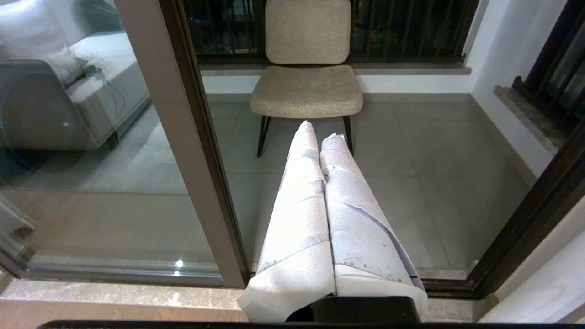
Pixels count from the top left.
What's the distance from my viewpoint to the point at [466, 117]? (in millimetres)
around 2013mm
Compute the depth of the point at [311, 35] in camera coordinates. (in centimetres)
around 184.2cm
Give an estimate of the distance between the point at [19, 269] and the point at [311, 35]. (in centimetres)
around 187.3cm
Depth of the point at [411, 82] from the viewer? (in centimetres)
around 217.1cm
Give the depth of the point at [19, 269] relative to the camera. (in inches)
around 48.7in
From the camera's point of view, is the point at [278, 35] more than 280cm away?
no
